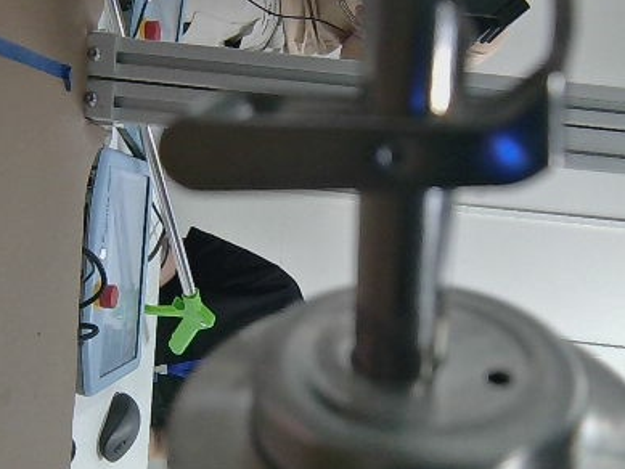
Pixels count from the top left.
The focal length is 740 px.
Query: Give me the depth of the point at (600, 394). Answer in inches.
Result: Approx. 5.5 inches.
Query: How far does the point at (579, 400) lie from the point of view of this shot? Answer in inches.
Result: Approx. 5.1 inches.
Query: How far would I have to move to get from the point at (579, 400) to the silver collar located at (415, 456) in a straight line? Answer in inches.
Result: Approx. 1.4 inches.
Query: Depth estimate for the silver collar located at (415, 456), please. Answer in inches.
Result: Approx. 4.5 inches.
